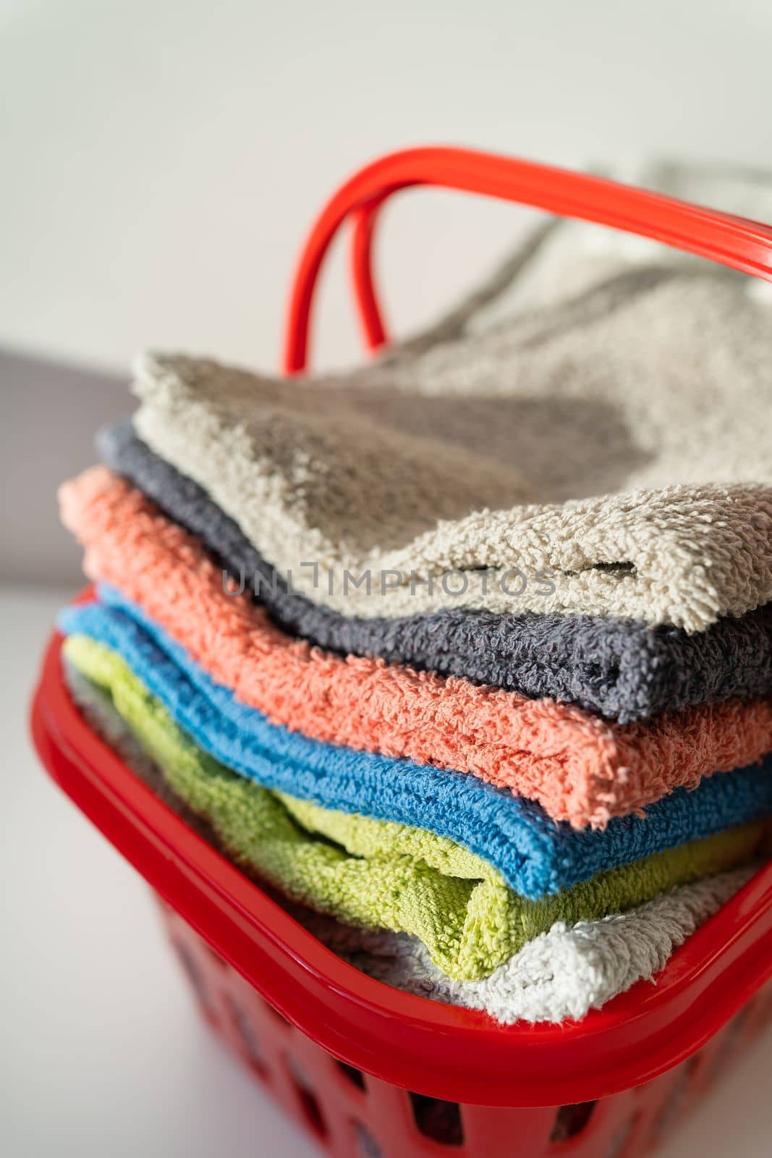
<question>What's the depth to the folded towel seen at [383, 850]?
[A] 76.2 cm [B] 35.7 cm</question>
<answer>B</answer>
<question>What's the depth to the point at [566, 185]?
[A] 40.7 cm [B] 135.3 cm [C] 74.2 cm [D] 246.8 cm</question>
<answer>A</answer>
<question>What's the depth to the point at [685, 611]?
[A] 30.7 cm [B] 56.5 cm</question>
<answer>A</answer>
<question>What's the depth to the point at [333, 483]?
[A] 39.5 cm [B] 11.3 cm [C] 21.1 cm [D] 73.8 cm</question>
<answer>A</answer>
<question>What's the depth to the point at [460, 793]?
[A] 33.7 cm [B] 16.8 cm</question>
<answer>A</answer>
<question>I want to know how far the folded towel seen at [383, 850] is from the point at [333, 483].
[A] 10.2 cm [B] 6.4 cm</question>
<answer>A</answer>
